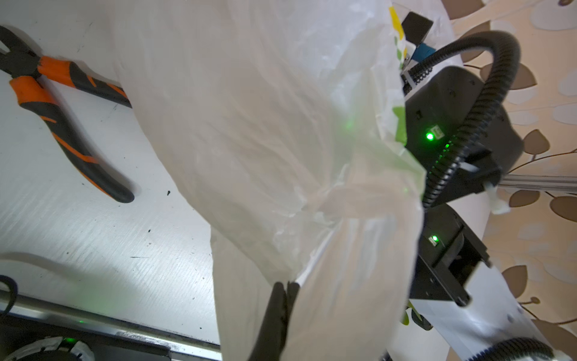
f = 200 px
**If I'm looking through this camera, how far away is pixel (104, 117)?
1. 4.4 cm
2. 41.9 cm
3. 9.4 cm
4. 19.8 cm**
4.

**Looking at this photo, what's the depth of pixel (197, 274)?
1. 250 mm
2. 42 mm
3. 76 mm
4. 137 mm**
1.

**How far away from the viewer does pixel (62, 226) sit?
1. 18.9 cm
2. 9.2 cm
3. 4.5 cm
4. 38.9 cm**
1.

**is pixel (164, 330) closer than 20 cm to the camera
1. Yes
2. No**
2.

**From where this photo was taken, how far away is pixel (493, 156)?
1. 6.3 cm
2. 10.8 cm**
2.

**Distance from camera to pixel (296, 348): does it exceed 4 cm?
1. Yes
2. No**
1.

